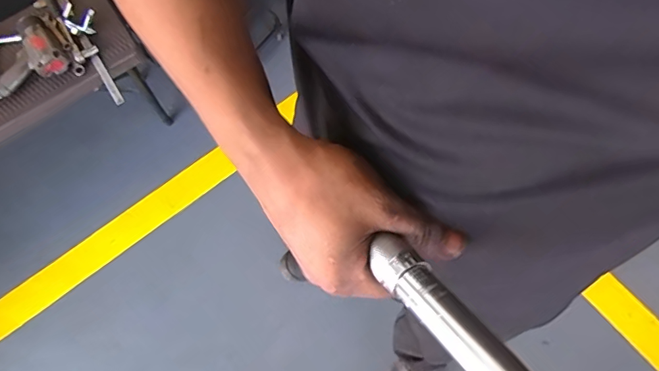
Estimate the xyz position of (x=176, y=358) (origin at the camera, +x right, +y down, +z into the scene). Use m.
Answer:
(-0.430, 0.486, 1.265)

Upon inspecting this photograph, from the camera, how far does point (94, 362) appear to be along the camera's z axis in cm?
125.8

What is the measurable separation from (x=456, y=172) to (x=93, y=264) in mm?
1342

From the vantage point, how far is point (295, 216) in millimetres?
267

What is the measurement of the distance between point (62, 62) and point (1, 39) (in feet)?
0.727

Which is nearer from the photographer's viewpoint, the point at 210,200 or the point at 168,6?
the point at 168,6

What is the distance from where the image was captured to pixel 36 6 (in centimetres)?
112.6

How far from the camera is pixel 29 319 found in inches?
50.58

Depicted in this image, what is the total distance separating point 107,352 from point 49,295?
0.249m

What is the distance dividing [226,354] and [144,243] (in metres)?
0.407

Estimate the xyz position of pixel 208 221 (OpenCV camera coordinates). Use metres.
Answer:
(-0.374, 0.110, 1.382)

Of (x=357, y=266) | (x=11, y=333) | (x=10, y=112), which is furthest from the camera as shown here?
(x=11, y=333)

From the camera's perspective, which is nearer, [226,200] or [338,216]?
[338,216]

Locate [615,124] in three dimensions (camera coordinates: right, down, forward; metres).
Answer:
(0.127, -0.027, 0.211)

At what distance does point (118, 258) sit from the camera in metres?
1.336

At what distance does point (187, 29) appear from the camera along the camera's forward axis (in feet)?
0.897

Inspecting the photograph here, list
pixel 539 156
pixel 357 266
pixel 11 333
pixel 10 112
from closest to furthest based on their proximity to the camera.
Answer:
pixel 539 156
pixel 357 266
pixel 10 112
pixel 11 333

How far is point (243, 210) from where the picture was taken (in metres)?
1.408

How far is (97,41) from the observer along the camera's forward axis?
110.1 cm

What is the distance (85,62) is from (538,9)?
1.141m

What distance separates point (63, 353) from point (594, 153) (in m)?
1.452

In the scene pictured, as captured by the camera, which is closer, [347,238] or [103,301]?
[347,238]

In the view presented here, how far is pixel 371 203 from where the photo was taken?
26.5 centimetres
